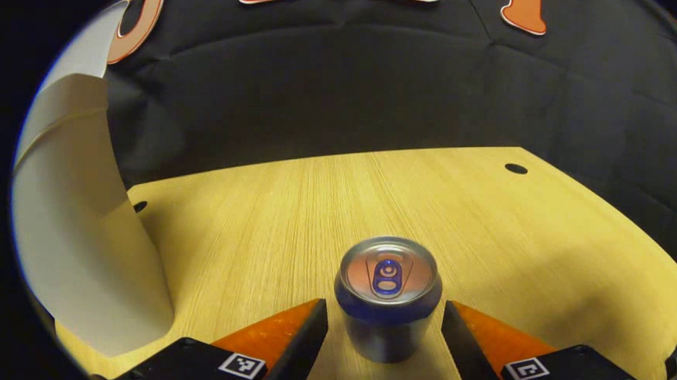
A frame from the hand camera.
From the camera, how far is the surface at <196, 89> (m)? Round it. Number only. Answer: 0.42
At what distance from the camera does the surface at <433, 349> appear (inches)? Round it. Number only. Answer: 7
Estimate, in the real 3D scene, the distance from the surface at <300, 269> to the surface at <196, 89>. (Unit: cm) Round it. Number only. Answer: 45
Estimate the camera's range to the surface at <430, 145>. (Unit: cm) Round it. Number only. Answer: 58
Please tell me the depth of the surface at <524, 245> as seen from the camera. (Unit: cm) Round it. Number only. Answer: 26
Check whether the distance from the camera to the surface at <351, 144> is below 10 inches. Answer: Nope
